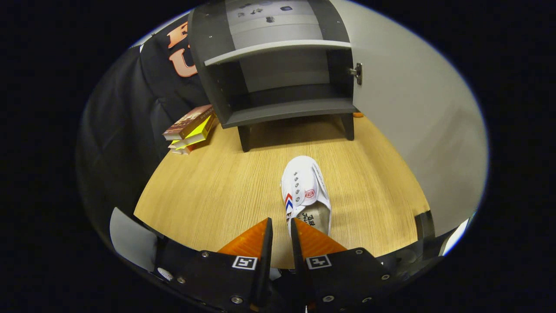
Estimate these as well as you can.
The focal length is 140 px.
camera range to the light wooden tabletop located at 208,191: 35.3cm.
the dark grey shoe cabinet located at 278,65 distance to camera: 46.7cm.
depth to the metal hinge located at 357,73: 22.6cm.
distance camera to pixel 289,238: 23.8cm.
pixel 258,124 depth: 54.7cm.
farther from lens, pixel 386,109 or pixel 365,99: Pixel 365,99.
